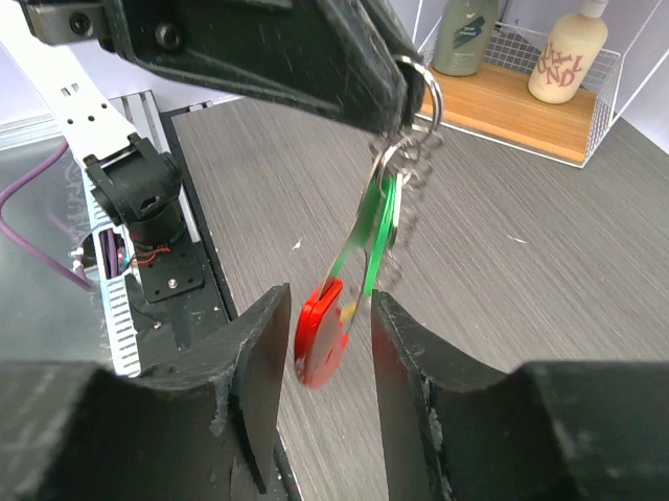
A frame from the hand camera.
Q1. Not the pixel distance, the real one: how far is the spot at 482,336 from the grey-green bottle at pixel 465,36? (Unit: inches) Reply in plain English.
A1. Straight-line distance, the spot at 482,336 to the grey-green bottle at pixel 465,36: 18.9 in.

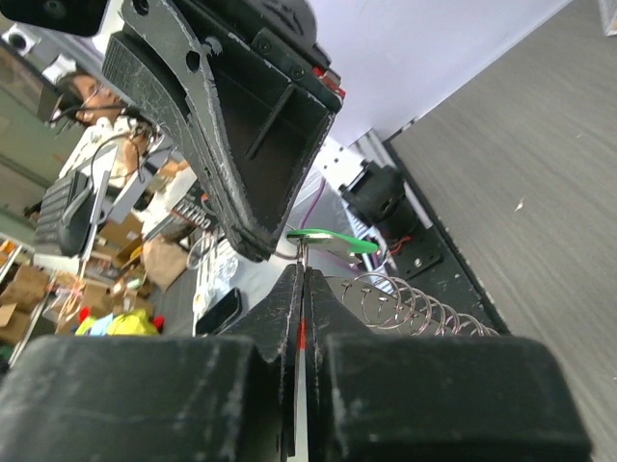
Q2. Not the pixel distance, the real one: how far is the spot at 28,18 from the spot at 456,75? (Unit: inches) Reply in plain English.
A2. Straight-line distance, the spot at 28,18 to the spot at 456,75: 30.7 in.

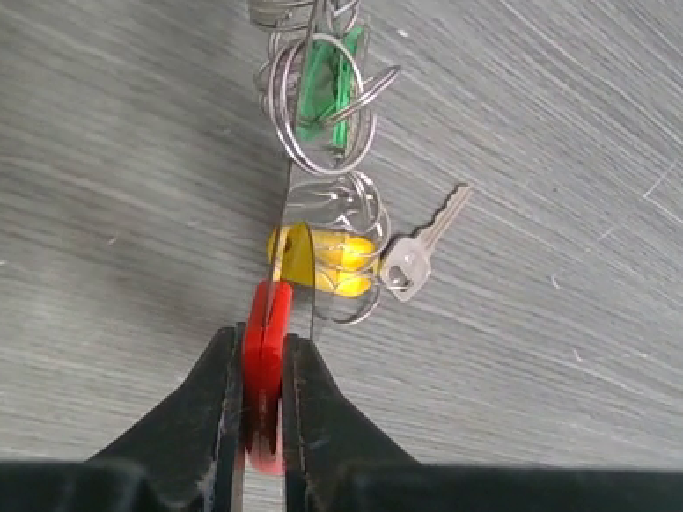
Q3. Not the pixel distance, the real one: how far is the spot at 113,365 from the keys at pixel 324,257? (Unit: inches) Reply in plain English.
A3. Straight-line distance, the spot at 113,365 to the keys at pixel 324,257: 3.0 in.

